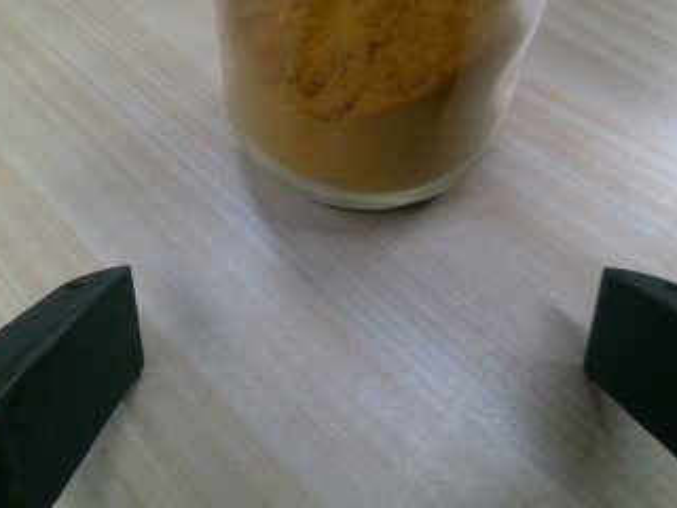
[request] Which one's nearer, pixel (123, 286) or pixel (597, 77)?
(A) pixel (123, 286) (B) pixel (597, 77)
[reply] A
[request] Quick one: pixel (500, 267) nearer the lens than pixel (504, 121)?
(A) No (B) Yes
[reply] B
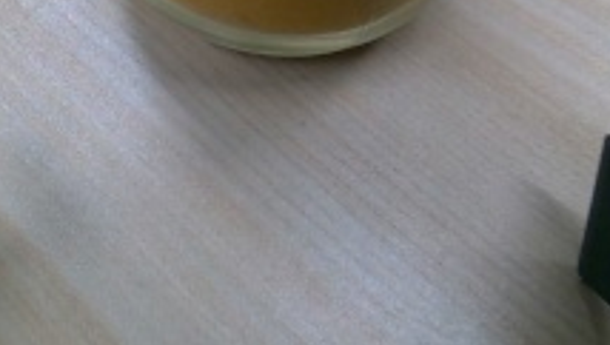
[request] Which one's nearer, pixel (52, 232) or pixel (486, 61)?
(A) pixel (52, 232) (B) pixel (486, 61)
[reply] A
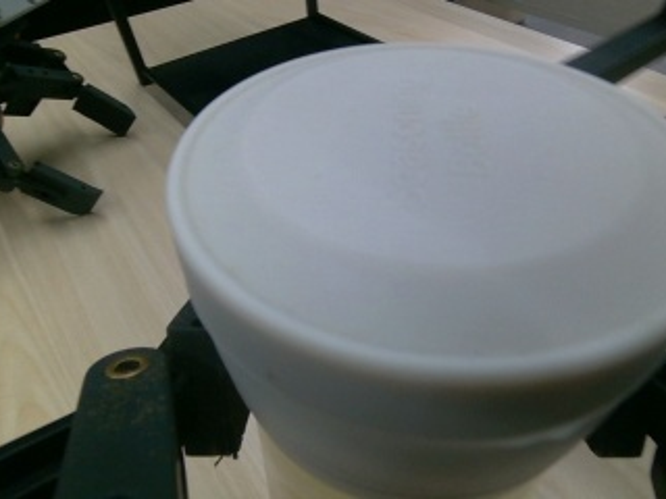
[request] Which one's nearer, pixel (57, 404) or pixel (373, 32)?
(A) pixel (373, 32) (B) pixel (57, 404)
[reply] B
